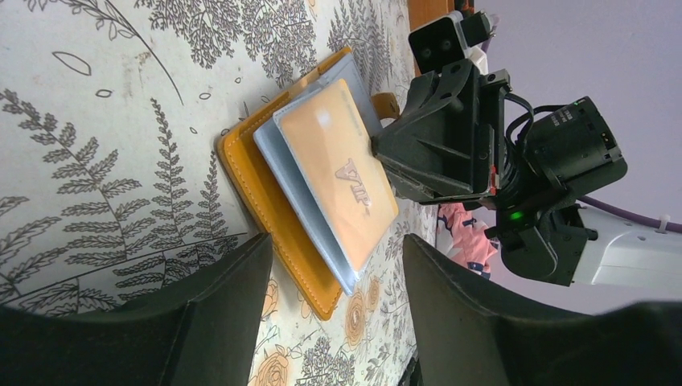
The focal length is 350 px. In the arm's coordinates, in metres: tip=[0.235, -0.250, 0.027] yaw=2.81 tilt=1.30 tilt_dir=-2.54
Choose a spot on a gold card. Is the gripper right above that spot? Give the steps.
Gold card: at (325, 134)
Where the gripper would land: (310, 238)
Error right in the picture ~ 0.005 m
Error up in the picture ~ 0.047 m
Picture right, in the arm's axes = (cos(yaw), sin(yaw)) = (cos(2.81), sin(2.81)) = (-0.946, 0.326)
Picture up, in the arm's axes = (-sin(yaw), cos(yaw)) = (-0.326, -0.946)
Move = error right * picture right + error up * picture up = 0.005 * (-0.946, 0.326) + 0.047 * (-0.326, -0.946) = (-0.020, -0.043) m
Target = tip + move = (0.235, -0.250) + (-0.020, -0.043) = (0.215, -0.293) m
Distance to move = sqrt((-0.020)**2 + (-0.043)**2) = 0.047 m
Lined up (within 0.02 m)? 0.047 >= 0.02, so no
